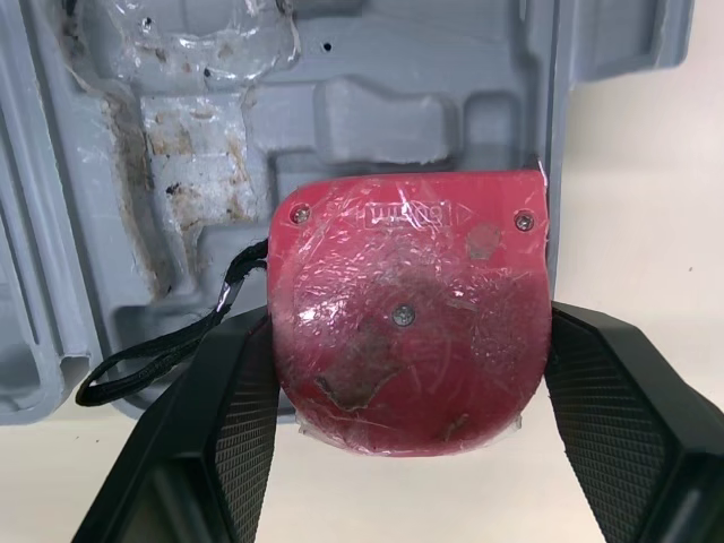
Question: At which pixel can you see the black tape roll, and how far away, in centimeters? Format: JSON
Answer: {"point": null, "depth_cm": null}

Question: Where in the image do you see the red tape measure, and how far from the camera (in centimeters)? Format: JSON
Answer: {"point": [410, 307], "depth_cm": 9}

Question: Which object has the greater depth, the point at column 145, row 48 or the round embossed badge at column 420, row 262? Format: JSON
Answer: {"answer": null}

